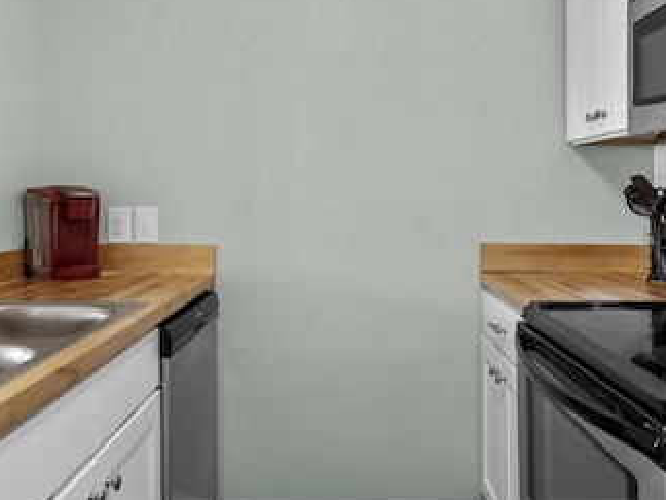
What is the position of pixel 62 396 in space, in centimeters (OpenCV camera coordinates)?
(-48, 26, 143)

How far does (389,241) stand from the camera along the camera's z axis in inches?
113

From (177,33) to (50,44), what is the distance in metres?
0.47

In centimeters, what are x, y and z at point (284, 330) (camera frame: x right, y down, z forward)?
(-18, 29, 289)

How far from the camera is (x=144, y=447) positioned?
2026mm

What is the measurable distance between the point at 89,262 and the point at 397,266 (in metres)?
1.07

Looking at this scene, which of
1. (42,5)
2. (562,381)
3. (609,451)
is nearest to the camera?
(609,451)

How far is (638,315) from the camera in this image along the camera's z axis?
1838 mm

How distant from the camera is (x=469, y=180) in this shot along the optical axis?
9.33 ft

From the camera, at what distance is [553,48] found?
2797 millimetres

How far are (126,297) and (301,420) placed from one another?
38.7 inches

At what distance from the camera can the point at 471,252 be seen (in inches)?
113

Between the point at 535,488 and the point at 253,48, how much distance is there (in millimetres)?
1748

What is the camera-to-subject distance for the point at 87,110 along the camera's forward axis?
9.41 ft

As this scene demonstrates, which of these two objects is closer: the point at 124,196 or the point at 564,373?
the point at 564,373

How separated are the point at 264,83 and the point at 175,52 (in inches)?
13.6

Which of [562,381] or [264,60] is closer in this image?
[562,381]

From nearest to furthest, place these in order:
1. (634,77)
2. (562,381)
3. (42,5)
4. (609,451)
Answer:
(609,451), (562,381), (634,77), (42,5)

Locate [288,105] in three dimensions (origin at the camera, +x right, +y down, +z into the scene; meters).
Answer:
(-0.16, -0.52, 2.83)

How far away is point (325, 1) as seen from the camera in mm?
2803

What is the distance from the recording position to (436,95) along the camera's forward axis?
2.81m

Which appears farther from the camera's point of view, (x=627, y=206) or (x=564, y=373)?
(x=627, y=206)

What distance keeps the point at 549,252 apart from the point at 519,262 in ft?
0.38
